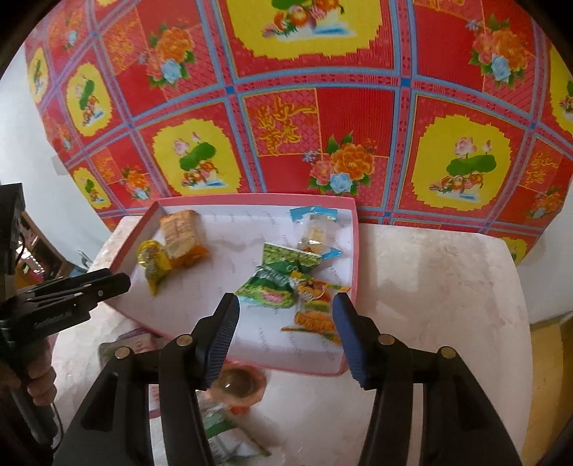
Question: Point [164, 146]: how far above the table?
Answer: 4.3 in.

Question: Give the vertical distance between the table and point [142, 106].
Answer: 6.7 in.

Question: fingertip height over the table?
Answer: 2.4 in.

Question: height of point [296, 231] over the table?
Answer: 0.0 in.

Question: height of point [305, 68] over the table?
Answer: 6.4 in.

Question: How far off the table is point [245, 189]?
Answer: 1.4 in.

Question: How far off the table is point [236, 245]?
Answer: 0.0 in.

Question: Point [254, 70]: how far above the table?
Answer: 6.6 in.

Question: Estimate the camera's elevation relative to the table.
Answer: 7.2 in.

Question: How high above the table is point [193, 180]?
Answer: 2.1 in.

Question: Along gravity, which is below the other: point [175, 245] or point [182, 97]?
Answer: Point [175, 245].

